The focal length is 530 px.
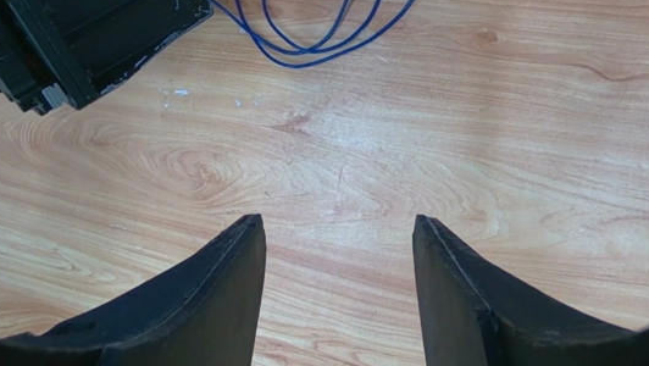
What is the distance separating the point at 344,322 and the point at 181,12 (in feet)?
0.623

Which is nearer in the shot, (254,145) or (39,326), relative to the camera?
(254,145)

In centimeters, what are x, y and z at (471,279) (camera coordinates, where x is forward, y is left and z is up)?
(9.5, -2.7, -1.7)

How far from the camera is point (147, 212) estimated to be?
33.9 cm

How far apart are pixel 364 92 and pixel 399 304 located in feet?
0.389

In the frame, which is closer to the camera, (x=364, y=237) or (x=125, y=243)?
(x=364, y=237)

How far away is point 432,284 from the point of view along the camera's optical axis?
11.4 cm

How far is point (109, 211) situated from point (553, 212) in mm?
271

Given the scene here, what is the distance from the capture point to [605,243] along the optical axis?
252mm

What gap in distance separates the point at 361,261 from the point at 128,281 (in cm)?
16.3

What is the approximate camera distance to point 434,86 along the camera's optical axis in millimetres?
264

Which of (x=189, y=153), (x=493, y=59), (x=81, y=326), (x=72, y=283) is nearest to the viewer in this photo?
(x=81, y=326)

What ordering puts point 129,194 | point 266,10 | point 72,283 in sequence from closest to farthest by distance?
point 266,10, point 129,194, point 72,283

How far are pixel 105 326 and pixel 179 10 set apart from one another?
20.8 cm

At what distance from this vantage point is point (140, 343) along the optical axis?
0.064 meters

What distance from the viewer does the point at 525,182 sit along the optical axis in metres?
0.259

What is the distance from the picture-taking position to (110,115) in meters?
0.334

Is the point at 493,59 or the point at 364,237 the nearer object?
the point at 493,59

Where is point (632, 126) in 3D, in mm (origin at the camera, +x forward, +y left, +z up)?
(238, -143, 26)

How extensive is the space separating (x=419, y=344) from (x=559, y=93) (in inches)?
6.04

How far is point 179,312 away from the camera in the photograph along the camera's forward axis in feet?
0.269

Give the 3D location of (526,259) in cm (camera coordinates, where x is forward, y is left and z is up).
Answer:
(26.6, -10.3, -3.9)

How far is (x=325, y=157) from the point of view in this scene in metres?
0.291
